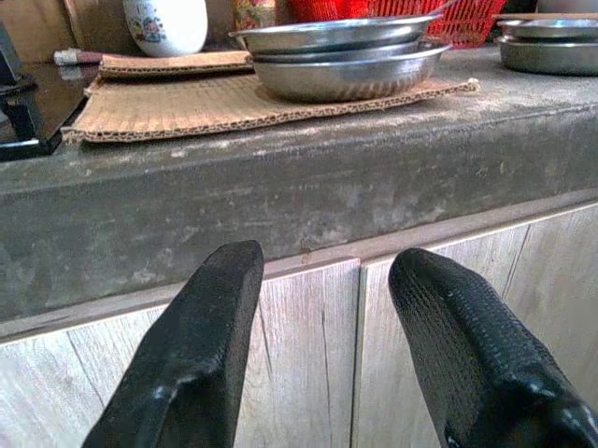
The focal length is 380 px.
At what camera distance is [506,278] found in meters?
0.339

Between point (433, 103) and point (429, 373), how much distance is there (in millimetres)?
257

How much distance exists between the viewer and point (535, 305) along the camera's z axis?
0.379m

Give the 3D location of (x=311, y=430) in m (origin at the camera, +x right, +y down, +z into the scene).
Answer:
(0.010, 0.197, 0.363)

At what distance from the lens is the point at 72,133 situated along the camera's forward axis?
200 mm

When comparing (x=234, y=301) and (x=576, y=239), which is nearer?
(x=234, y=301)

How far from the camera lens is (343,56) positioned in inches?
9.36

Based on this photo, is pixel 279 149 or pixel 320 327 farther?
pixel 320 327

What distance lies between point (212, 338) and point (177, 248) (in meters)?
0.174

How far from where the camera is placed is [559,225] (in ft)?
1.078

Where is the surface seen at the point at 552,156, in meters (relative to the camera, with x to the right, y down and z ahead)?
(0.191, -0.052, 0.288)

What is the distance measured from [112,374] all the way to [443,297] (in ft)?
0.832

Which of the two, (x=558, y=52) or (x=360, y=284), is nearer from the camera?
(x=360, y=284)

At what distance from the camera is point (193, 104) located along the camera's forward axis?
28.9 cm

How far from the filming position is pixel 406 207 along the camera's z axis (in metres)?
0.264

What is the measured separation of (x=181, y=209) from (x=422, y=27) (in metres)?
0.190

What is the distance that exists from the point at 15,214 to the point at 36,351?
0.305 feet

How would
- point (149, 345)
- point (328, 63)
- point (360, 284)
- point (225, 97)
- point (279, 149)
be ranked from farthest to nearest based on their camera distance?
point (225, 97)
point (360, 284)
point (328, 63)
point (279, 149)
point (149, 345)

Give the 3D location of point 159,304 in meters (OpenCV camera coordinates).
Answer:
(-0.090, 0.051, 0.241)

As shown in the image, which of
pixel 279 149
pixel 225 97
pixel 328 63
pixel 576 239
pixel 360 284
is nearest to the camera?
pixel 279 149

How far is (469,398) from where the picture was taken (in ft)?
0.200

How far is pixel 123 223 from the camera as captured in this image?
0.677 ft

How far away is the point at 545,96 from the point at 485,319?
1.026ft
